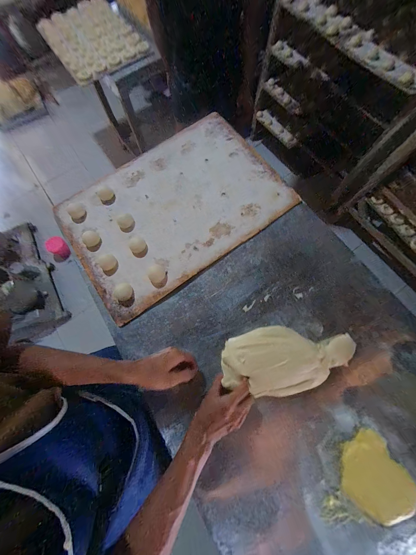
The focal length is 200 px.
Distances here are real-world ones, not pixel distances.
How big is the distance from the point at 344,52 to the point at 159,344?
2.426 ft

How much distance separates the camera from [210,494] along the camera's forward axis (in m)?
0.398

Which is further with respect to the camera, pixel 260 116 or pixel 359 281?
pixel 260 116

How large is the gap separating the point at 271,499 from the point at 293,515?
4.6 cm

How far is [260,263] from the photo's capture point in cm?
53.3

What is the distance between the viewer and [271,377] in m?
0.426

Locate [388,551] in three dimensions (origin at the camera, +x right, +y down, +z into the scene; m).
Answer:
(0.332, 0.502, 0.368)

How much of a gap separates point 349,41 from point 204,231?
469 mm

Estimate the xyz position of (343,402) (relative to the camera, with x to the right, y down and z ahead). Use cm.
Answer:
(29.6, 27.2, 43.8)

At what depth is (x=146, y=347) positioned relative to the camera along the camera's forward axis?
48.6 centimetres

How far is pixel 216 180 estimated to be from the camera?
0.592 metres

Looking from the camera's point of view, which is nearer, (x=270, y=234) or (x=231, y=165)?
(x=270, y=234)

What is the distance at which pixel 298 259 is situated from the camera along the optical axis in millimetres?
534

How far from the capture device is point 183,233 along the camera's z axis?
21.89 inches

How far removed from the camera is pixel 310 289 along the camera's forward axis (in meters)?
0.510

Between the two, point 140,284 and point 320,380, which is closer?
point 320,380

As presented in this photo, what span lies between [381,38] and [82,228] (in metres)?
0.785

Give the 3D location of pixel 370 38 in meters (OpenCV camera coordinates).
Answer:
(0.313, -0.459, 0.385)

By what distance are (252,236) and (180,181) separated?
0.925 feet

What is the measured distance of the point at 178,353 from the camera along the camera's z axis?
408 mm

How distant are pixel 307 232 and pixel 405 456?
52.0 cm
